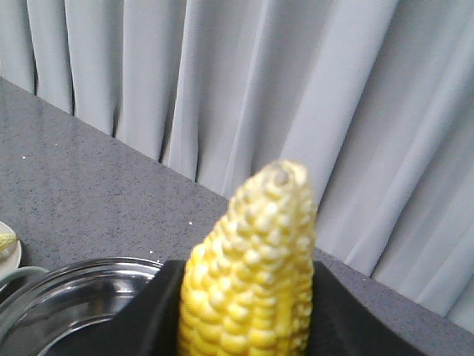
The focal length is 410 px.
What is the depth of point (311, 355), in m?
0.100
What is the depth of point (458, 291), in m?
0.624
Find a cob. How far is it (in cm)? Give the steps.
Position in the image: (246, 296)
Edge pixels: (184, 276), (311, 289)
Size in the image = √((311 - 184)² + (289 - 276)²) = 128 px
True size ≈ 3.1 cm
Depth = focal length · true size / size in the image = 410 · 3.1 / 128 = 9.9 cm
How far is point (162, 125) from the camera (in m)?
0.810
